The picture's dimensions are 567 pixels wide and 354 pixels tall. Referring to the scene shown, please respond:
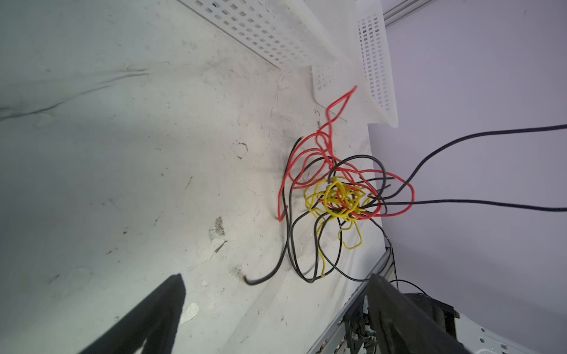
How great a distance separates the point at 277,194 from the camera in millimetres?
274

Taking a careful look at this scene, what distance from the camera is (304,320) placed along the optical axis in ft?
0.92

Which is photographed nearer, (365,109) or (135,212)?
(135,212)

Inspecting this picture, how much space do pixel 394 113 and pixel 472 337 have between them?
42.1 centimetres

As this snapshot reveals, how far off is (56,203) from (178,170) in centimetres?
7.6

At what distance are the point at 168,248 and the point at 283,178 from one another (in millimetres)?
165

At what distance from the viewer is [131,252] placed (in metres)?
0.14

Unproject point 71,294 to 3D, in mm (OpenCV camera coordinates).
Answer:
(-125, 68, 120)

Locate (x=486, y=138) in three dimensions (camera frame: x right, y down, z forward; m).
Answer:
(0.562, -0.090, 0.537)

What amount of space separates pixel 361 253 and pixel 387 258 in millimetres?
224

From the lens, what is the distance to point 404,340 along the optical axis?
0.250 feet

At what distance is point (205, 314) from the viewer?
17.8 centimetres

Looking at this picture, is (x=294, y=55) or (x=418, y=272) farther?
(x=418, y=272)

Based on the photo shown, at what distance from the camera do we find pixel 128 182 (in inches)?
5.86

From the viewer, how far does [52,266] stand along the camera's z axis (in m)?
0.12

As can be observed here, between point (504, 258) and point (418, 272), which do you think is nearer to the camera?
point (504, 258)

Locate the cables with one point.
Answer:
(340,198)

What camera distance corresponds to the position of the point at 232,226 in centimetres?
21.2
